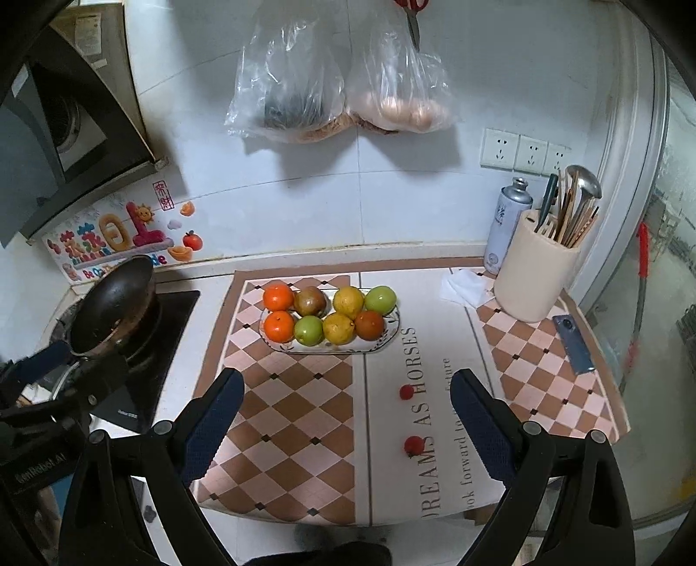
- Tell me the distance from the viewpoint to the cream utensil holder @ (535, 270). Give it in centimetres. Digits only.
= 42.2
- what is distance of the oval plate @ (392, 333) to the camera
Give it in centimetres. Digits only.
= 49.5
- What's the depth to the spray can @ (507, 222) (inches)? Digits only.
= 20.0
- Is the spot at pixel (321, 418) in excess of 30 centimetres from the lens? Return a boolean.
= True
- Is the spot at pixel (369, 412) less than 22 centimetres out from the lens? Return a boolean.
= False
